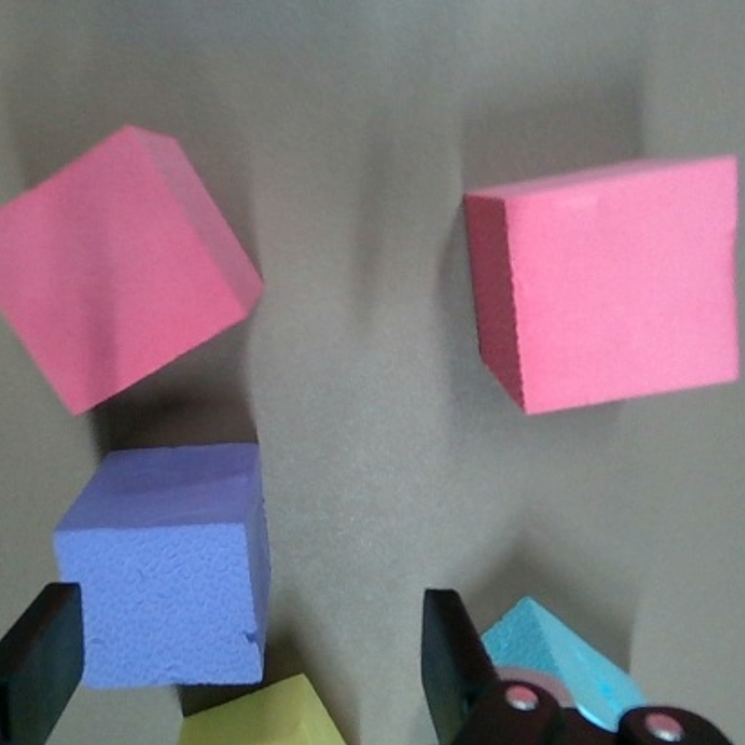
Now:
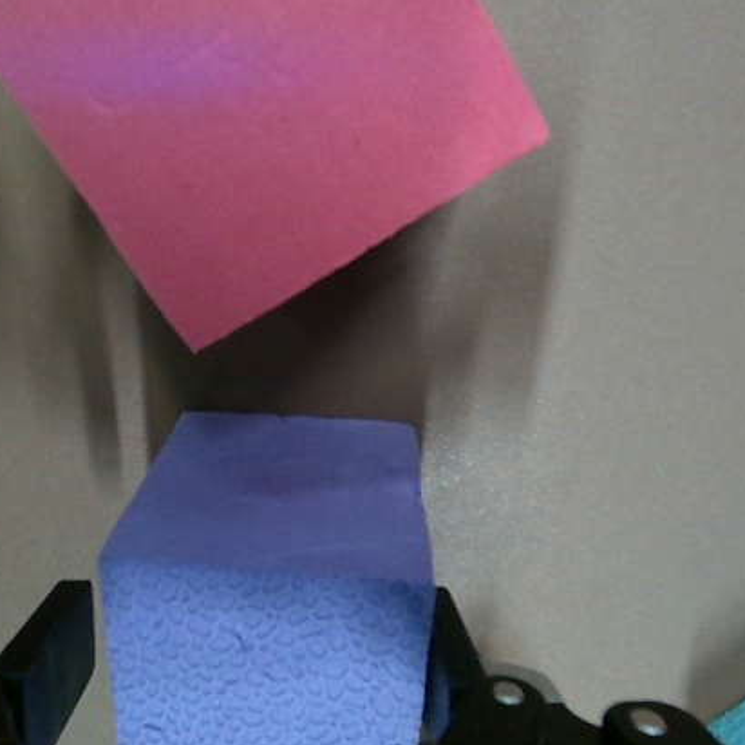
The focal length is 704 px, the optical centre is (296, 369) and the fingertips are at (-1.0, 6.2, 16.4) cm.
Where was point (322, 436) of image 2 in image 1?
[194, 456]
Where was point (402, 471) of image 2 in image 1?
[241, 471]
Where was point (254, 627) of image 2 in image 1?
[147, 564]
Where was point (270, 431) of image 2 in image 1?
[163, 456]
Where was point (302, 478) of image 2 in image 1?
[178, 479]
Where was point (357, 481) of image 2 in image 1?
[211, 478]
